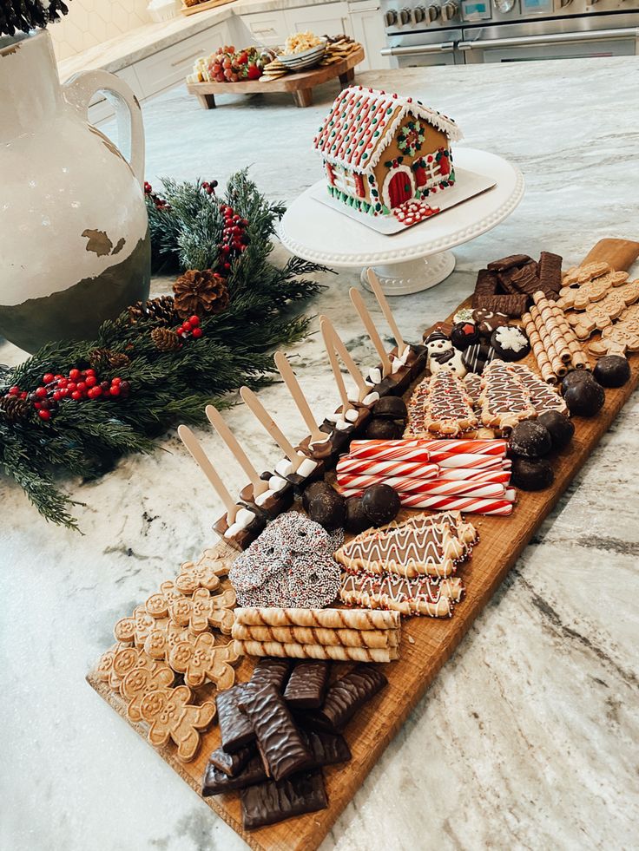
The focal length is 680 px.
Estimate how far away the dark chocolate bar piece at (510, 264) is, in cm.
121.2
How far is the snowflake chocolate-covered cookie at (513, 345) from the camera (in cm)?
104.2
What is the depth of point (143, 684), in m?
0.729
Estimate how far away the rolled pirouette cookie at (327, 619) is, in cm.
69.0
